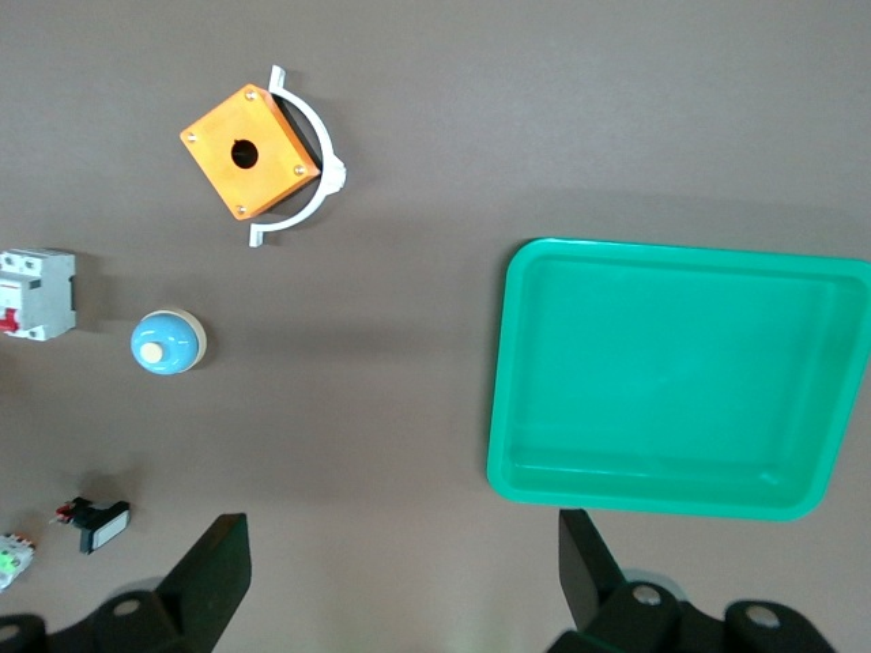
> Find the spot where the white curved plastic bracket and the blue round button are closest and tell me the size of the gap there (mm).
around 96 millimetres
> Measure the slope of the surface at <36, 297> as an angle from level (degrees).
around 89 degrees
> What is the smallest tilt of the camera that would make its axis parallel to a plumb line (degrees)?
around 17 degrees
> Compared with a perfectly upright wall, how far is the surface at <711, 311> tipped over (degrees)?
around 90 degrees
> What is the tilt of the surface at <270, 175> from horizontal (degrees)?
around 3 degrees
